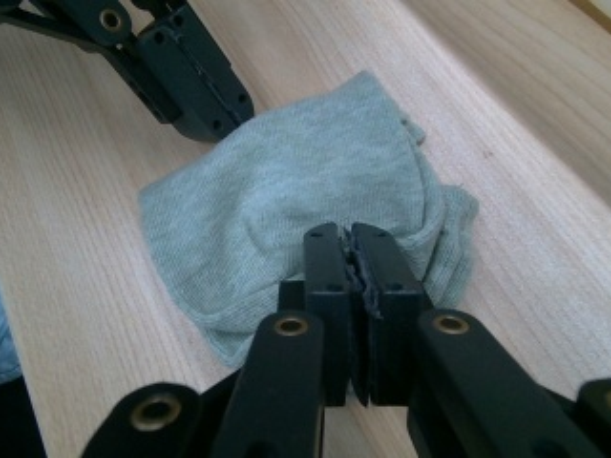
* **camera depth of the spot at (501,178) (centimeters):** 12.5
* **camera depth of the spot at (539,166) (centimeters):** 12.4
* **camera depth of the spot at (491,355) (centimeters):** 5.6
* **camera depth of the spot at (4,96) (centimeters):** 16.6
